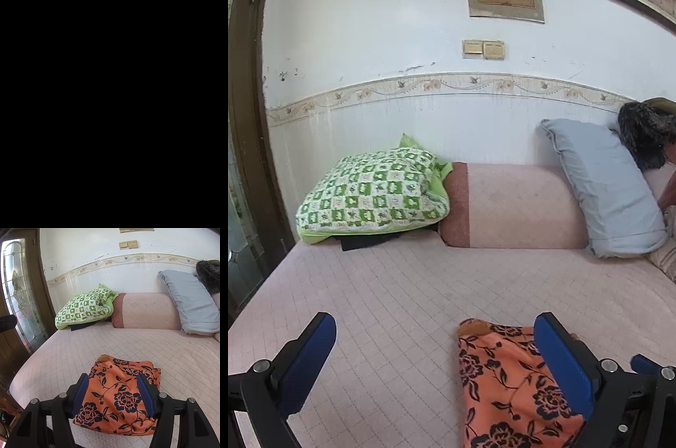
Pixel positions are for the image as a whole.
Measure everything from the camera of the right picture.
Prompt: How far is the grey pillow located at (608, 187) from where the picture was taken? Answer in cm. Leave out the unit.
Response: 68.2

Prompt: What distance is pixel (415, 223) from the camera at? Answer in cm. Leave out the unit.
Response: 69.5

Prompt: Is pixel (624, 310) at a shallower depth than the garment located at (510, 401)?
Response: No.

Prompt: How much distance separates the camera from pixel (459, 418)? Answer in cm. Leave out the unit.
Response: 29.5

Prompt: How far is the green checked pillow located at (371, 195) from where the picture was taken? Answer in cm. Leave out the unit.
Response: 66.5

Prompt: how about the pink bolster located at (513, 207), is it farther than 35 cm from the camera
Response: Yes.

